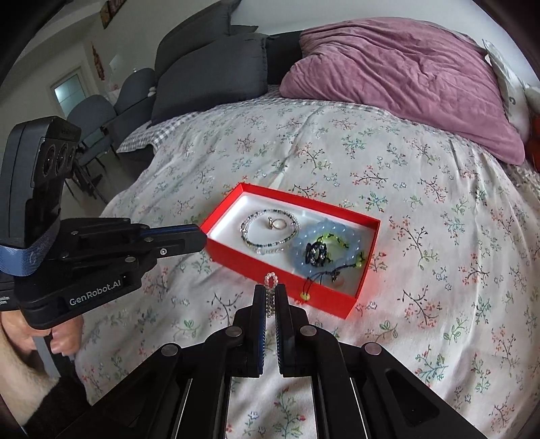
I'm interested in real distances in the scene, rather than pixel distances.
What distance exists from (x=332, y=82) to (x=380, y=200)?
16.96 inches

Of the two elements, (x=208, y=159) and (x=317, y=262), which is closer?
(x=317, y=262)

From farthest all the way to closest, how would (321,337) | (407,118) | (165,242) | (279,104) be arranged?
(279,104), (407,118), (165,242), (321,337)

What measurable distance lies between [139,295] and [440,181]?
1.637ft

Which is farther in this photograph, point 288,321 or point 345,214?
point 345,214

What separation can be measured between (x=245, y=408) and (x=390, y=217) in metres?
0.28

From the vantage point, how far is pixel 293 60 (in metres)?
0.67

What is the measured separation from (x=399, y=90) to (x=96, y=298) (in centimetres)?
67.1

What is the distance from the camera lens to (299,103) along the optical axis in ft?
1.55

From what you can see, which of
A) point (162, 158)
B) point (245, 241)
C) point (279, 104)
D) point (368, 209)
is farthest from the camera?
point (162, 158)

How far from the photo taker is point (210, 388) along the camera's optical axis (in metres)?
0.05

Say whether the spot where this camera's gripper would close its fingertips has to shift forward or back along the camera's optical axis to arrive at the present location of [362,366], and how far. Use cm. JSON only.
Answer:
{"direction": "back", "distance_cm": 6.9}

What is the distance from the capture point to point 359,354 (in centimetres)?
6.6

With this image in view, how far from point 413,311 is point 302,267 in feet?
0.44

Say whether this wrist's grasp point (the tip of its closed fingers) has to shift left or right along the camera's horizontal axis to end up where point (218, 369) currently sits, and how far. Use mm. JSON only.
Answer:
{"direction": "left", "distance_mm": 19}

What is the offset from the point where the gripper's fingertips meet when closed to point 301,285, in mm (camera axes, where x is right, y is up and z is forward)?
(25, -5, 48)

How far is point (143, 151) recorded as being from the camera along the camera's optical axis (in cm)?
77.0

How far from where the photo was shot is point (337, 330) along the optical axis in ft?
0.60

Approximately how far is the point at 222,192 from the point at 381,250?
262 millimetres

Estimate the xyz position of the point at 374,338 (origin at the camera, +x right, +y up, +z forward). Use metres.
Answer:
(0.100, -0.097, 0.166)

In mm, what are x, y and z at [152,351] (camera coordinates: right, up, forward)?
(-139, -133, 187)

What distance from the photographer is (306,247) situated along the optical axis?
0.20 metres

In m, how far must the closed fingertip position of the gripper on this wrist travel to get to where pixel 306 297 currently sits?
0.05

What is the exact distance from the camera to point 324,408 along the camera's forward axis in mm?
42

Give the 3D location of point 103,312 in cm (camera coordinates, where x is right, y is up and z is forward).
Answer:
(-25.6, -11.4, 22.4)

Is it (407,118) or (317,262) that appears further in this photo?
(407,118)

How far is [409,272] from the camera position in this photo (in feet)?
0.66
